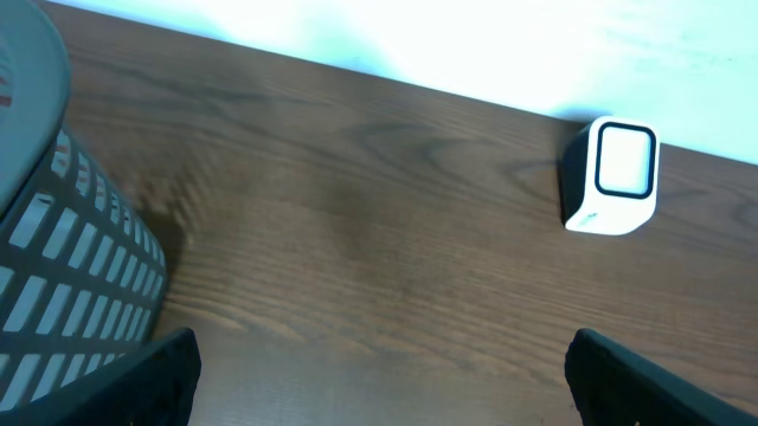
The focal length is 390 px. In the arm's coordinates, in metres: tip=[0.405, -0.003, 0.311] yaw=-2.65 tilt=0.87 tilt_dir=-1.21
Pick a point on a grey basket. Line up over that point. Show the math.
Grey basket: pixel (83, 260)
Spot straight below the gripper: (330, 369)
Gap right in the picture ≈ -0.156 m
Gap up in the picture ≈ 0.054 m
Picture right, in the arm's axes = (cos(yaw), sin(yaw)) = (cos(-2.65), sin(-2.65)) = (-0.882, -0.472)
Picture up, in the arm's axes = (-sin(yaw), cos(yaw)) = (0.472, -0.882)
Move = gap right × picture right + gap up × picture up = -0.156 × (-0.882, -0.472) + 0.054 × (0.472, -0.882) = (0.163, 0.026) m
New position = tip + move = (0.405, -0.003) + (0.163, 0.026) = (0.568, 0.023) m
Distance to move = √(0.163² + 0.026²) = 0.165 m
Lined up before the move (within 0.02 m)? 0.165 ≥ 0.02, so no
